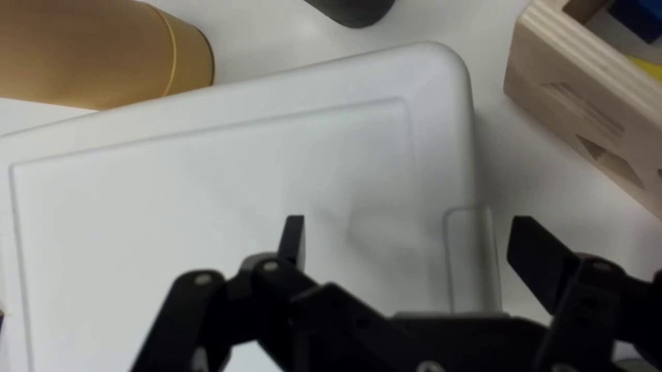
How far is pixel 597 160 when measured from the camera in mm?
221

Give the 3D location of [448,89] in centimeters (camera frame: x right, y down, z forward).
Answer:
(4.5, -3.9, 14.9)

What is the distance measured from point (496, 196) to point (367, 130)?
14.3cm

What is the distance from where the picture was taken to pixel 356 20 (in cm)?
27.2

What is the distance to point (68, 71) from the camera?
0.237m

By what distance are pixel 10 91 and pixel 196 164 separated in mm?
139

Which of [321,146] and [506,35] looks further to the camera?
[506,35]

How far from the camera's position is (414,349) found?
0.074 meters

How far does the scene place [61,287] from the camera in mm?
225

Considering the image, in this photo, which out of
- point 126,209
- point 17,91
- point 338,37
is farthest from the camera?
point 338,37

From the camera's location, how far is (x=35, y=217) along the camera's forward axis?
229mm

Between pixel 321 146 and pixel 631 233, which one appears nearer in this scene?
pixel 321 146

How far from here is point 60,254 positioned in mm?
224

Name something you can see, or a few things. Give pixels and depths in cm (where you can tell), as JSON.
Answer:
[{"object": "clear latch", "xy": [474, 259]}, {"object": "white lid", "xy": [207, 206], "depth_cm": 18.9}]

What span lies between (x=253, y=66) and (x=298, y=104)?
7.11 inches

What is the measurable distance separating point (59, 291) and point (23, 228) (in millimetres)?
46

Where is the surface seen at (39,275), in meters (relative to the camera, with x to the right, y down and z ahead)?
(-0.179, 0.053, 0.231)

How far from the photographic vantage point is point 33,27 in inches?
8.24
